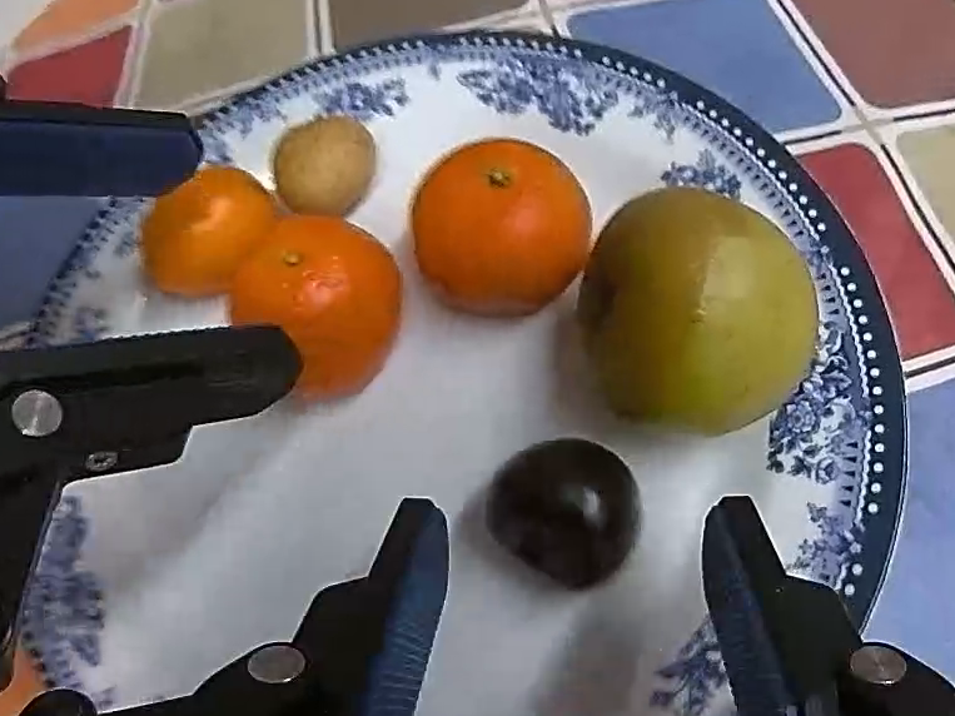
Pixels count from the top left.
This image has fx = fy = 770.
Width of the green fruit at (x=699, y=316) please. Use a full sentence.
To fit around the green fruit at (x=699, y=316), the fingers should spread 4.6 centimetres.
How far apart, point to point, are the small orange at (x=204, y=225) and the small tan fruit at (x=323, y=164)? Use a full sentence.
distance from the small orange at (x=204, y=225) to the small tan fruit at (x=323, y=164) is roughly 3.3 centimetres
Pick the nearer of the green fruit at (x=699, y=316) and the small orange at (x=204, y=225). Use a full sentence.
In this photo, of the green fruit at (x=699, y=316) and the small orange at (x=204, y=225), the one closer to the camera is the green fruit.
